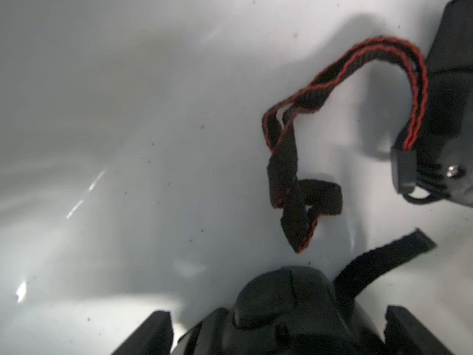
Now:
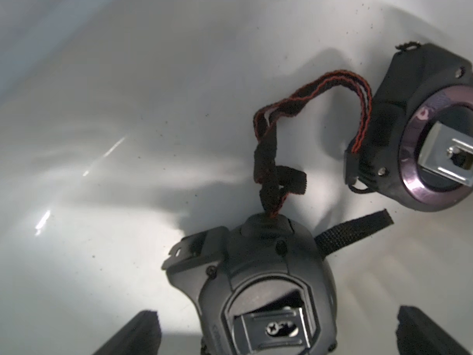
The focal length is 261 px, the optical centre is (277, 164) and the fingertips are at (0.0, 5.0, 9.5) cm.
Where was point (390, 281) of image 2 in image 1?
[472, 315]
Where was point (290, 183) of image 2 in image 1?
[321, 201]
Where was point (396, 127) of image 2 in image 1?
[470, 104]
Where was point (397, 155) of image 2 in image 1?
out of view
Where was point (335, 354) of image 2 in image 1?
out of view
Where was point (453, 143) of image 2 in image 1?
out of view
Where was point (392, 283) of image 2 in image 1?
out of view
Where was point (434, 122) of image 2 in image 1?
out of view
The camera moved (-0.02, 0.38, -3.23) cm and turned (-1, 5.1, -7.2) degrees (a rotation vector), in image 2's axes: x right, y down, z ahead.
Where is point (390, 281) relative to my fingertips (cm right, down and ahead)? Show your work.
Same point in image 1: (472, 315)
Lens distortion: small
With the camera's turn undone = (472, 315) rotated by (1, -5.1, 7.2) degrees = (418, 321)
Disparity in y = 321 − 281 = 40 px
Pixels from centre = 321 − 164 = 157 px
Depth = (focal length × move down − pixels from centre × move ahead) / disparity = (261 × 0.38 − 157 × (-3.23)) / 40 = (99.18 − (-507.11)) / 40 = 606.29 / 40 = 15.2 cm
Right of the camera ≈ 6.6 cm
Down from the camera ≈ 6.3 cm
Offset = (right, down, depth) − fingertips = (6.6, 6.3, 15.2) − (0.0, 5.0, 9.5) = (6.6, 1.3, 5.7) cm
If I closed now, would that point be between the fingertips? no
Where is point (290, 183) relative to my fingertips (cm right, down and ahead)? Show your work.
Same point in image 1: (321, 201)
Lens distortion: small
With the camera's turn undone = (321, 201) rotated by (1, -5.1, 7.2) degrees = (293, 200)
Disparity in y = 200 − 183 = 17 px
Pixels from centre = 200 − 164 = 36 px
Depth = (focal length × move down − pixels from centre × move ahead) / disparity = (261 × 0.38 − 36 × (-3.23)) / 17 = (99.18 − (-116.28)) / 17 = 215.46 / 17 = 12.7 cm
Right of the camera = (x − centre x) × depth / focal length = (290 − 277) × 12.7 / 261 = 0.6 cm
Down from the camera = (y − centre y) × depth / focal length = (183 − 164) × 12.7 / 261 = 0.9 cm
Offset = (right, down, depth) − fingertips = (0.6, 0.9, 12.7) − (0.0, 5.0, 9.5) = (0.6, -4.1, 3.2) cm
If I closed now, would that point be between the fingertips? no
